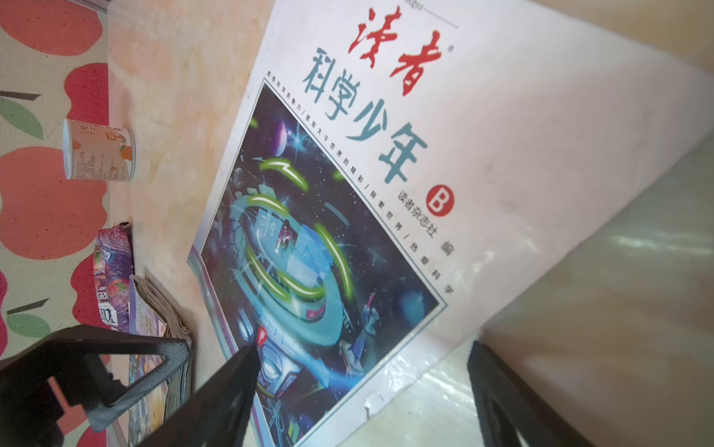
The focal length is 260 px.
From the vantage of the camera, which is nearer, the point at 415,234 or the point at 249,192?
the point at 415,234

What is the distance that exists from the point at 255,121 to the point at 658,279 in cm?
20.0

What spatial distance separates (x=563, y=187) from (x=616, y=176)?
0.47 inches

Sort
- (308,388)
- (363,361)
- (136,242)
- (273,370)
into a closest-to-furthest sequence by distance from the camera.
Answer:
(363,361) < (308,388) < (273,370) < (136,242)

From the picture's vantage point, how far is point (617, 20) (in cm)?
7.0

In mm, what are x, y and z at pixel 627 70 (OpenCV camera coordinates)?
(75, -39, 69)

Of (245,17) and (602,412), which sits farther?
(245,17)

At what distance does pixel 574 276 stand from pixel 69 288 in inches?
30.04

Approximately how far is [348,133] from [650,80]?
101 millimetres

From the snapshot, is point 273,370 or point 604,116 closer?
point 604,116

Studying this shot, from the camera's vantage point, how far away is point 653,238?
0.224 feet

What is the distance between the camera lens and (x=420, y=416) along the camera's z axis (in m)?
0.113

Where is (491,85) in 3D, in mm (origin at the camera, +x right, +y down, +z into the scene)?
(47, -45, 89)

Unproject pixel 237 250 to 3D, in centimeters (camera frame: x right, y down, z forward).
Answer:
(-9.0, 1.9, 19.7)

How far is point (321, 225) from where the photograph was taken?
0.140 m

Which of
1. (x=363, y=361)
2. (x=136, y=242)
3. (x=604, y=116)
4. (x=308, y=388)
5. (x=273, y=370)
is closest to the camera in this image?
(x=604, y=116)

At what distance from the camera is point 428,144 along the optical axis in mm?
102

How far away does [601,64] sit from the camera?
0.072 meters

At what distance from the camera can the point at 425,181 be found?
10.4cm

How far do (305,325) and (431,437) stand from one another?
0.080 metres

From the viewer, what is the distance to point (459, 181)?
97 millimetres

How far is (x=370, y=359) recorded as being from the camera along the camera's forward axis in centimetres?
12.6

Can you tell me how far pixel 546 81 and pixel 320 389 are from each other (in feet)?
0.546
